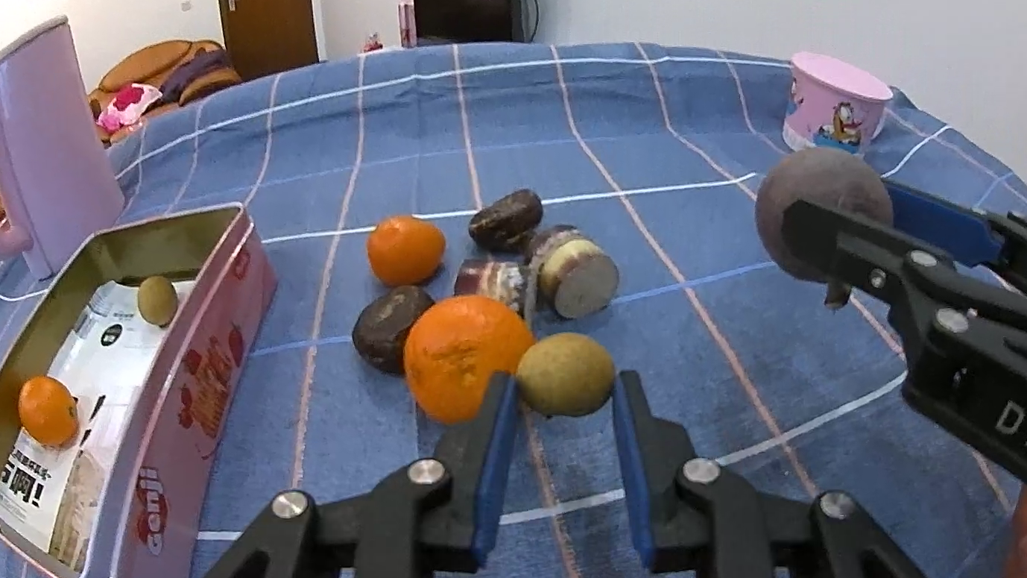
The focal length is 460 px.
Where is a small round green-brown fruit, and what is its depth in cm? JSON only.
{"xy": [566, 374], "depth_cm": 11.6}
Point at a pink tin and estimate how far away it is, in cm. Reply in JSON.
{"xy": [835, 101], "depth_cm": 31.3}
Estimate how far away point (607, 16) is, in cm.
130.6
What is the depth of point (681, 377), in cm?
17.7
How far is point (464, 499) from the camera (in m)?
0.072
